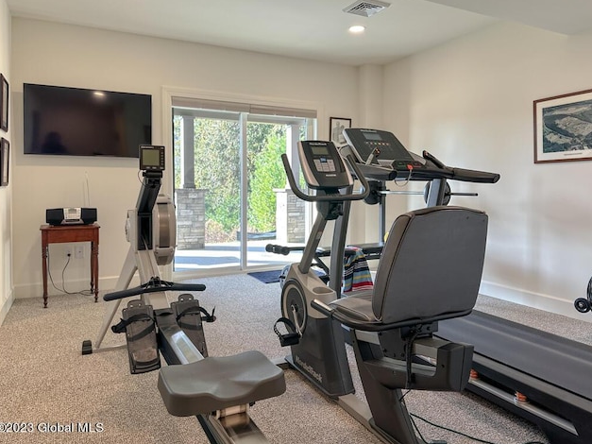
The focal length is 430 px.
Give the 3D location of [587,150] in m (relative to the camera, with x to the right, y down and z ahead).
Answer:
(2.32, -0.57, 3.45)

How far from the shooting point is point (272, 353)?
2758mm

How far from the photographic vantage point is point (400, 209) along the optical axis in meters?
5.49

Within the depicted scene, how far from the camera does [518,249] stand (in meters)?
4.04

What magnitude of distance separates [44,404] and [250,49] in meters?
4.13

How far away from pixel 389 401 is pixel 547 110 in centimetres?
319

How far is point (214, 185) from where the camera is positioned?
5.16 metres

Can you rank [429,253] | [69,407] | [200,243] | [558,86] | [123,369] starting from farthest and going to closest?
[200,243] → [558,86] → [123,369] → [69,407] → [429,253]

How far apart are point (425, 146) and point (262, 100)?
201cm

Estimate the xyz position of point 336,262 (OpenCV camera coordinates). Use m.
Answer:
(0.24, 0.24, 2.55)

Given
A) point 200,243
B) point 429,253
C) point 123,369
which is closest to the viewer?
point 429,253

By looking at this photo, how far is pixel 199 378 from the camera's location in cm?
111

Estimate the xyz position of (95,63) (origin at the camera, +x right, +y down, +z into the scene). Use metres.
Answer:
(-2.00, -1.58, 4.32)

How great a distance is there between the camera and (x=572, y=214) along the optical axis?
141 inches

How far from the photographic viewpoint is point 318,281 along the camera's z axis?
222 cm

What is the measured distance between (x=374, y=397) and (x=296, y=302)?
2.21 ft

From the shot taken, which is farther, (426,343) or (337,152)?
(337,152)

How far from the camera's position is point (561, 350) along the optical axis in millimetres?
2163

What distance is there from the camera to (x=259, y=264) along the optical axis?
544 cm

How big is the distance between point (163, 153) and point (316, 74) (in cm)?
360

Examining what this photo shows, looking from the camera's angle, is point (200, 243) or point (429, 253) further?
point (200, 243)

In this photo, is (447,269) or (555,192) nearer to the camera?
(447,269)

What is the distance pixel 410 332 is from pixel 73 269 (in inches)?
148
